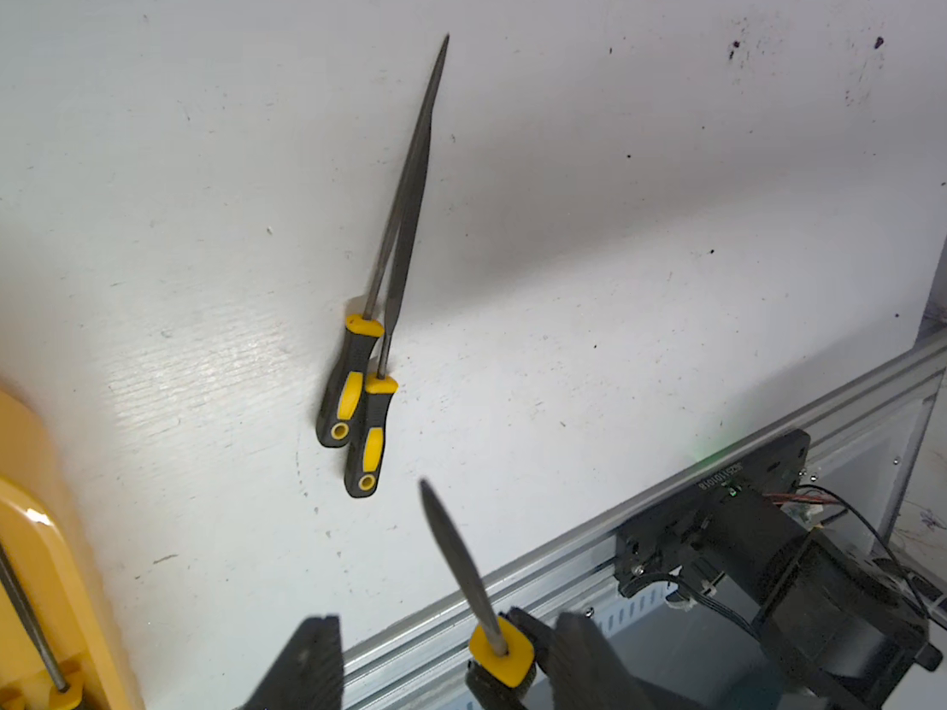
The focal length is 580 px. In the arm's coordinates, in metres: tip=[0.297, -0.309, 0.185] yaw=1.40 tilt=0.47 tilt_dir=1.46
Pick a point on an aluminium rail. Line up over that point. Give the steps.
Aluminium rail: at (527, 583)
Spot straight below the gripper: (256, 275)
Error right in the image ~ 0.150 m
Error up in the image ~ -0.245 m
Image right, in the arm's axes = (cos(yaw), sin(yaw)) = (cos(1.40), sin(1.40)) = (0.170, 0.985)
Image up, in the arm's axes = (-sin(yaw), cos(yaw)) = (-0.985, 0.170)
Move = error right * image right + error up * image up = 0.150 * (0.170, 0.985) + (-0.245) * (-0.985, 0.170) = (0.267, 0.106) m
Target = tip + move = (0.297, -0.309) + (0.267, 0.106) = (0.564, -0.203) m
Distance to move = sqrt(0.267**2 + 0.106**2) = 0.287 m
Lined up already (within 0.02 m)? 0.287 >= 0.02, so no
